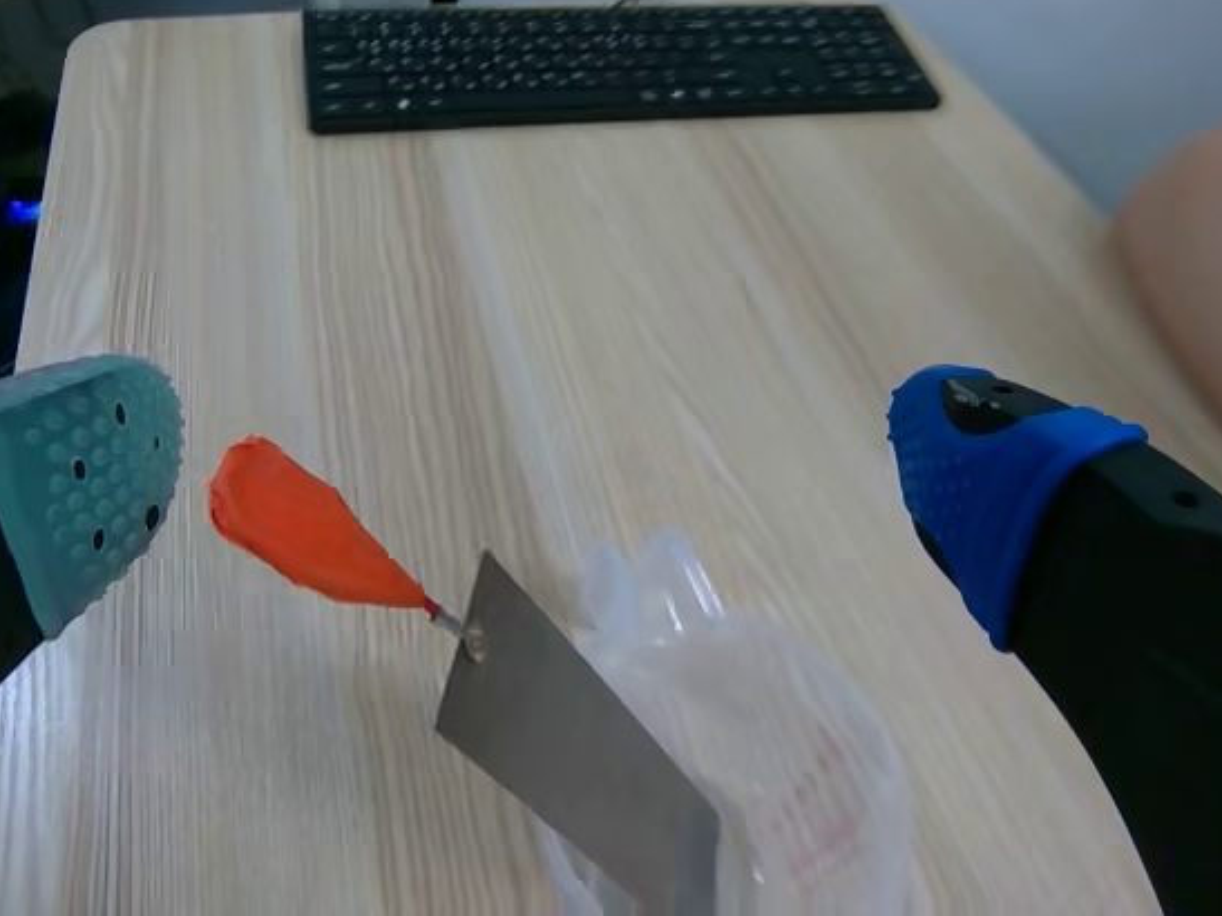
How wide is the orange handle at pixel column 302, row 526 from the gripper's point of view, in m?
Around 0.016 m across.
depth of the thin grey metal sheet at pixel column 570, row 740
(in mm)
Approximately 212 mm.
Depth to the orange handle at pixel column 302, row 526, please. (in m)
The depth is 0.157 m.
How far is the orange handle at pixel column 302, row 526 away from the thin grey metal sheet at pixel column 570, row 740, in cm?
That's roughly 9.4 cm.
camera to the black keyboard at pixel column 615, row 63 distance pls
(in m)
Looks like 0.563 m.
